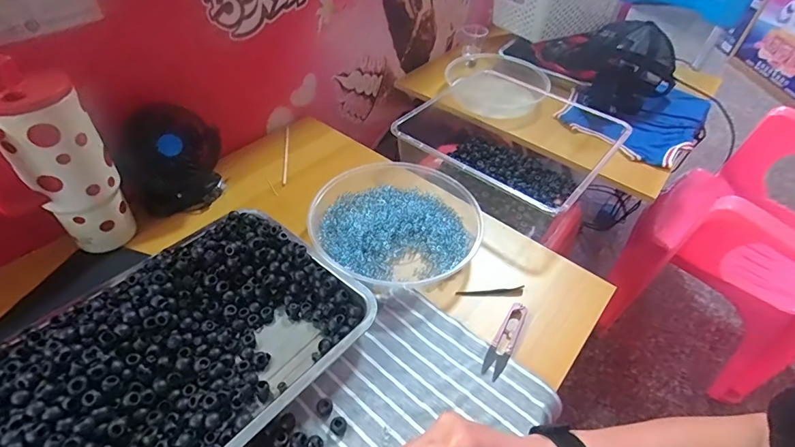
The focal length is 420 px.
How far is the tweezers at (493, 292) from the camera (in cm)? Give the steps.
Edges: (455, 294), (524, 287)
Real size across the view ≈ 8.8 cm
Size in the image = √((524 − 455)² + (294 − 287)²) = 69 px
Depth = focal length × real size ÷ size in the image = 420 × 8.8 ÷ 69 = 53.6 cm
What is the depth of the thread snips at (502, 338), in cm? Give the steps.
Edges: (519, 303), (482, 374)
Real size across the view ≈ 9.3 cm
Size in the image = √((519 − 482)² + (374 − 303)²) = 80 px
Depth = focal length × real size ÷ size in the image = 420 × 9.3 ÷ 80 = 48.8 cm
